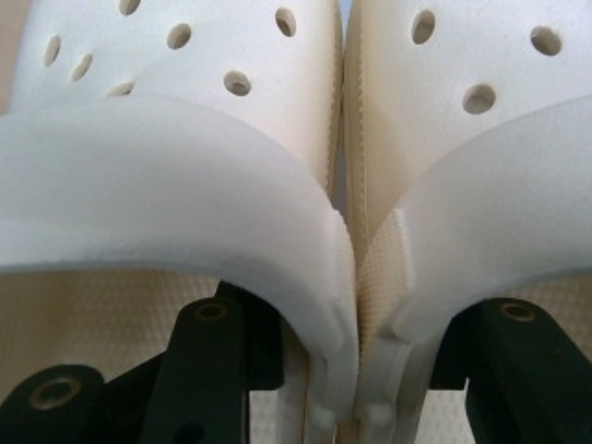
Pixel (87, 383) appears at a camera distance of 5.9 cm.
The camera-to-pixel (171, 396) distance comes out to 5.4 cm.
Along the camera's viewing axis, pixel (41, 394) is 5.7 cm out.
